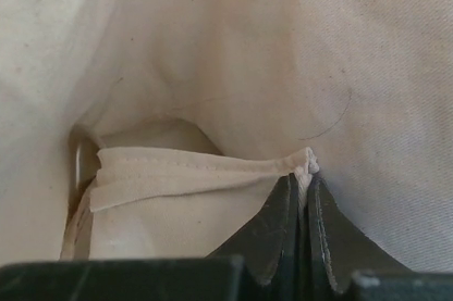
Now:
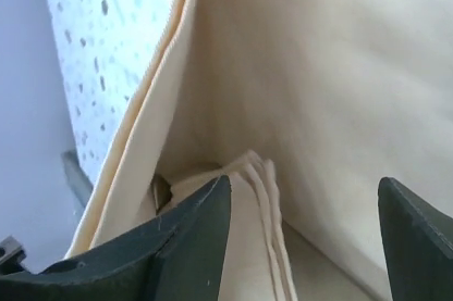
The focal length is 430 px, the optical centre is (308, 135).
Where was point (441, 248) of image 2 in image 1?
on the gripper
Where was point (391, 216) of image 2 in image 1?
on the gripper
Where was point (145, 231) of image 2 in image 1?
on the gripper
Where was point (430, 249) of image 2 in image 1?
on the gripper
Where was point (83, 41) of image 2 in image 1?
out of view
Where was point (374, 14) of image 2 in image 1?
out of view
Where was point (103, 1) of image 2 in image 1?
out of view
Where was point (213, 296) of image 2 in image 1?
on the gripper
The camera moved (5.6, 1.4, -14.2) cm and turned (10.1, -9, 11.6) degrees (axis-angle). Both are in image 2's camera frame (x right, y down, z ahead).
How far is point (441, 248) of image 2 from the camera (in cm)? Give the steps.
In image 1: it moves with the camera, so can't triangulate
Estimated depth ~ 8.4 cm
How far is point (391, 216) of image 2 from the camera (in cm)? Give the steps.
In image 1: it moves with the camera, so can't triangulate
Estimated depth ~ 12.8 cm
